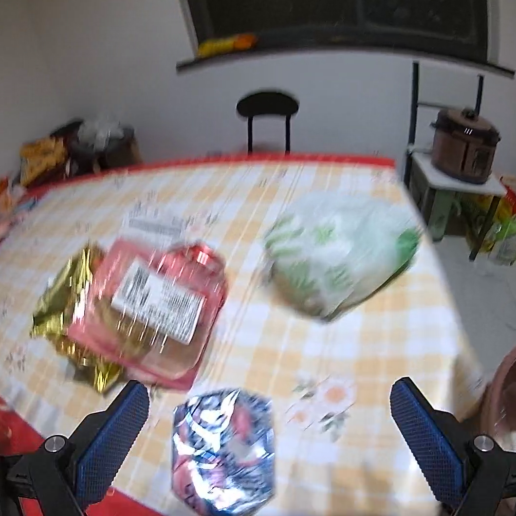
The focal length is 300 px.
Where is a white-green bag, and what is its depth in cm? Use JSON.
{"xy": [335, 247], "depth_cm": 27.9}
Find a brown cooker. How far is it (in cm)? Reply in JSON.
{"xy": [464, 139], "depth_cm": 80.3}
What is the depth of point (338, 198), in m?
0.32
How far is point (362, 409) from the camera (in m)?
0.24
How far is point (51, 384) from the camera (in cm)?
31.8
